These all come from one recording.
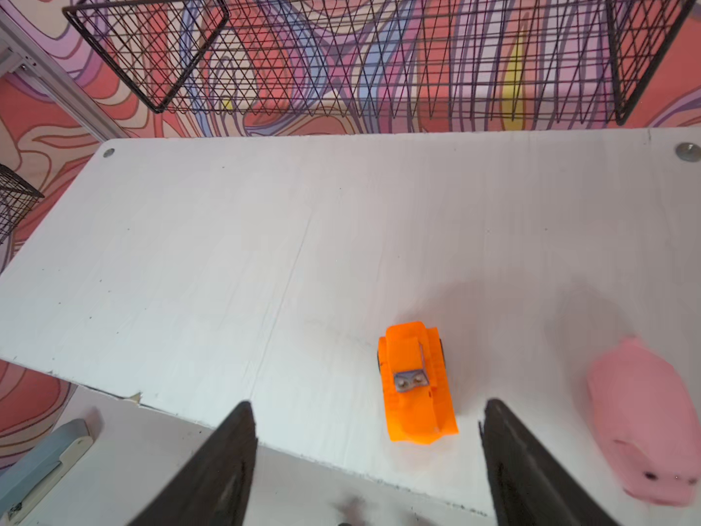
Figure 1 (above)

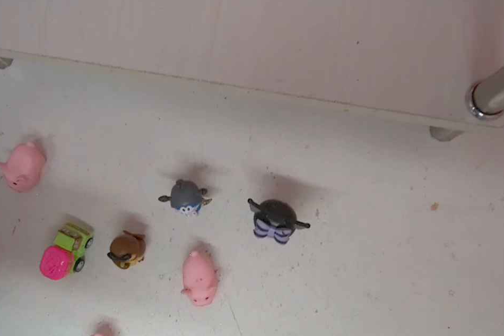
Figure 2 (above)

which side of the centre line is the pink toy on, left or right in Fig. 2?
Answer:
Left.
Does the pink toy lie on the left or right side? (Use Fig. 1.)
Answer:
Right.
